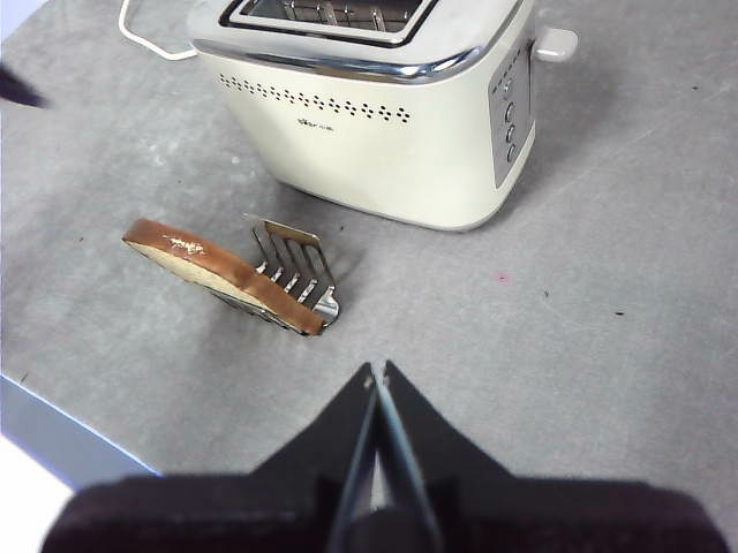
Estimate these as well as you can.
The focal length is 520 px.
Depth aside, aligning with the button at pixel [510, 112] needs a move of 95 mm right and 45 mm up.
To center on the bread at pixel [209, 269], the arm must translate left.
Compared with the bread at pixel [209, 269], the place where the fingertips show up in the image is lower.
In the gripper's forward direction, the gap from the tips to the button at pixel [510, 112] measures 291 mm.
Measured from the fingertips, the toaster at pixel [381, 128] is 275 mm away.
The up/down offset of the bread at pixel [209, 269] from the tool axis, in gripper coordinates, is 44 mm down.
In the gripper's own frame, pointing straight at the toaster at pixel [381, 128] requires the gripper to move up.
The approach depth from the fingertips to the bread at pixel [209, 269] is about 206 mm.
